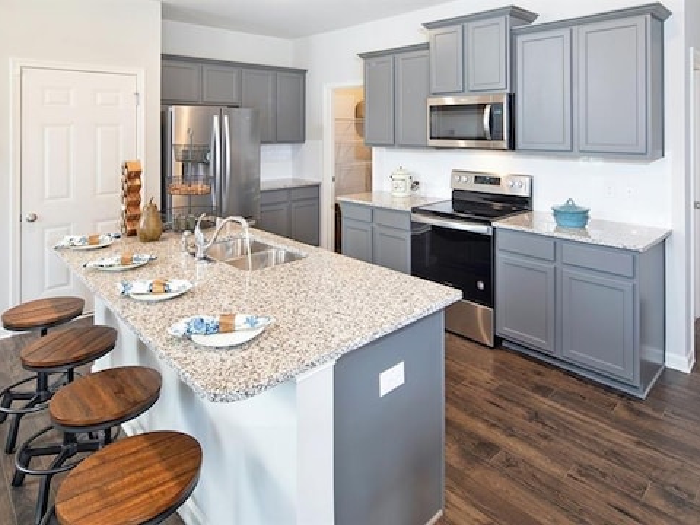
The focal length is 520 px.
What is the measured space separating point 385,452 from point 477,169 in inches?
120

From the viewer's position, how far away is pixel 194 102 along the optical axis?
17.5 ft

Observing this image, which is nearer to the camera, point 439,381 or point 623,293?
point 439,381

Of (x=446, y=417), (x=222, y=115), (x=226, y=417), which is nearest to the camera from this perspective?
(x=226, y=417)

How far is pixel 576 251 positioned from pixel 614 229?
1.16 ft

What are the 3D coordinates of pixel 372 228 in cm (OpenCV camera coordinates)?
(21, -30, 461)

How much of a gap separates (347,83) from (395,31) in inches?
33.5

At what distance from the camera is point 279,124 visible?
5956 millimetres

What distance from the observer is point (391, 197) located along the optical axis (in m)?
4.79

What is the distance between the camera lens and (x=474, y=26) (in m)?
3.72

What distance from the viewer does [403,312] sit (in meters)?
1.78

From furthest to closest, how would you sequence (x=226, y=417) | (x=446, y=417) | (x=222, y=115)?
(x=222, y=115) → (x=446, y=417) → (x=226, y=417)

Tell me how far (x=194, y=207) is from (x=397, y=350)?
377 centimetres

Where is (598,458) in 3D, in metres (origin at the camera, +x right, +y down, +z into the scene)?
(1.17, 0.93, 2.39)

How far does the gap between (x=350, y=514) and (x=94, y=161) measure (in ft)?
12.2

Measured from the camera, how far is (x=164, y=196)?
15.9ft

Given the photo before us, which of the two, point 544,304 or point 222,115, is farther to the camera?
point 222,115

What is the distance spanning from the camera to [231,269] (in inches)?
96.4

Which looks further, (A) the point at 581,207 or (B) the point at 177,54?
(B) the point at 177,54

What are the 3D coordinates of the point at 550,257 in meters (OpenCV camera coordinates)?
(1.28, -0.03, 3.23)

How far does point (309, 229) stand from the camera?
6.12 metres

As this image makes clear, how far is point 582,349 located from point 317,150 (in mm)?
3943

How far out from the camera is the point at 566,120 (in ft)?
11.0
